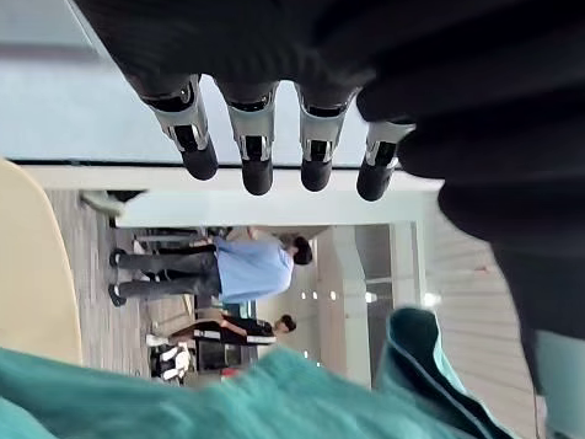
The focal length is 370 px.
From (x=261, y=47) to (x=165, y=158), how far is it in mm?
410

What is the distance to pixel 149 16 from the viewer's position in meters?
0.072

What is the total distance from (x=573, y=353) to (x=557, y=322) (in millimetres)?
11

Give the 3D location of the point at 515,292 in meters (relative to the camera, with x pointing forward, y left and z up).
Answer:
(0.086, -0.055, -0.018)

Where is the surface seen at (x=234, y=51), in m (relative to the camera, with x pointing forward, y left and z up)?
(0.078, 0.011, 0.033)

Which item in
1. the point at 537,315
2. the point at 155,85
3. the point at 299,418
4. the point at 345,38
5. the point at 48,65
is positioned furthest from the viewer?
the point at 48,65

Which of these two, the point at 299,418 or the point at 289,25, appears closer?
the point at 289,25

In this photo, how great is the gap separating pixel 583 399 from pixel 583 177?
69mm

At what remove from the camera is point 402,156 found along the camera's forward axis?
78mm

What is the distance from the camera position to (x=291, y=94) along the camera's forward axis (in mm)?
483

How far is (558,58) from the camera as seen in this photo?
4.6cm

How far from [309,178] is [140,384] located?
0.126 metres

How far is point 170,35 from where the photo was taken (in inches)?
3.01

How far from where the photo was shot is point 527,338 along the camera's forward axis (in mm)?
93

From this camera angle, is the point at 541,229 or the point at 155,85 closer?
the point at 541,229

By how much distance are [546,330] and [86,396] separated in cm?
13.3

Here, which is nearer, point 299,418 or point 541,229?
point 541,229

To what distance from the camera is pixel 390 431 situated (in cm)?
14.9

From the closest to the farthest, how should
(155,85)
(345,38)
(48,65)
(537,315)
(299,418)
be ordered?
(345,38) → (537,315) → (155,85) → (299,418) → (48,65)

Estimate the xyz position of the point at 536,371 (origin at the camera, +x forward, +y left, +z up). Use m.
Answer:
(0.096, -0.069, -0.043)

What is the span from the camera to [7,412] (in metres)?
0.099

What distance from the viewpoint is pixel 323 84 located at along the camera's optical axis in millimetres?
85

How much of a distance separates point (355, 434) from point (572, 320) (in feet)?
0.339
